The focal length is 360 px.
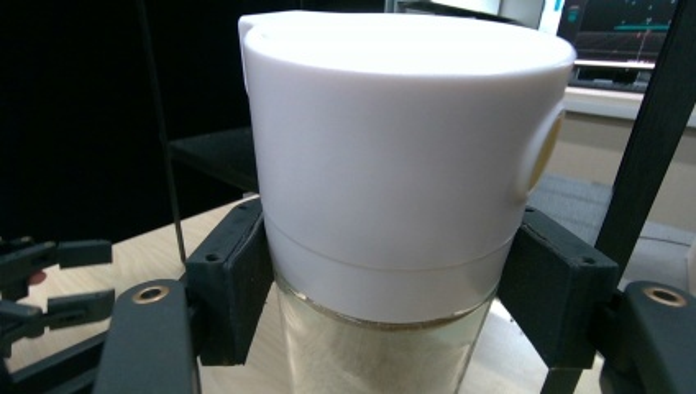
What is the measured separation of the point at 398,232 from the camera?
6.1cm

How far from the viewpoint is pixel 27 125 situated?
2.205 feet

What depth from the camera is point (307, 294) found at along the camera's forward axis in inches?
2.95

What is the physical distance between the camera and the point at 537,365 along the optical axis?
0.949 ft

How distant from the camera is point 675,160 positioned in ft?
3.288

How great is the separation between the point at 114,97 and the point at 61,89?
8.6cm

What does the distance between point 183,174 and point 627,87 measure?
1385 mm

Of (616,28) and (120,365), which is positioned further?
(616,28)

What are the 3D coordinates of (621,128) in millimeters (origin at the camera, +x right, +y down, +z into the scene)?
(812, -202, 1050)

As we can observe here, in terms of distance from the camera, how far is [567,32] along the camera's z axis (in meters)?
1.381

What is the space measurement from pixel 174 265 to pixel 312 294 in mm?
393

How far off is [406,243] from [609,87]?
1.500 m

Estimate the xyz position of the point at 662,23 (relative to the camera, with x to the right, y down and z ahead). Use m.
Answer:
(1.085, -0.597, 1.225)

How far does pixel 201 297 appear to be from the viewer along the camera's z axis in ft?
0.238

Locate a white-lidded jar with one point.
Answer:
[394,189]

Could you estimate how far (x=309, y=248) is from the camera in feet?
0.225

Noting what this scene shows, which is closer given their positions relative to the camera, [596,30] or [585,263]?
[585,263]

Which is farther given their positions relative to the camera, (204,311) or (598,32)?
(598,32)
